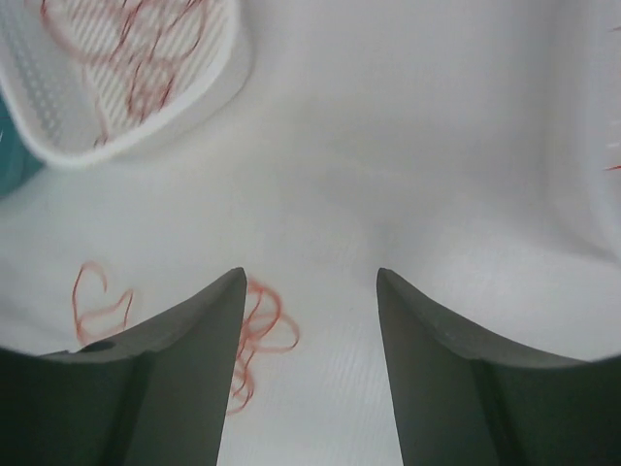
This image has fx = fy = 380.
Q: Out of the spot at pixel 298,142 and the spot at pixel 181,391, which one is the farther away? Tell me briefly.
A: the spot at pixel 298,142
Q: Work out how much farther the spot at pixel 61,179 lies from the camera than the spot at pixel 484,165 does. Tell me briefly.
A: 115 millimeters.
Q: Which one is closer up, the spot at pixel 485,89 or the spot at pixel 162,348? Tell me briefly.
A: Closer: the spot at pixel 162,348
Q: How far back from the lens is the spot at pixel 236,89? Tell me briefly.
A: About 369 millimeters from the camera.
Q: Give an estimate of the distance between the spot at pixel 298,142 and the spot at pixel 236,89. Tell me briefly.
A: approx 81 millimeters
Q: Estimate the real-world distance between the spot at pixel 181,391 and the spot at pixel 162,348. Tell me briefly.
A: Around 12 millimeters, point to point.
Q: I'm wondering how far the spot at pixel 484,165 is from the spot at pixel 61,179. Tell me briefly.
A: About 455 millimeters.
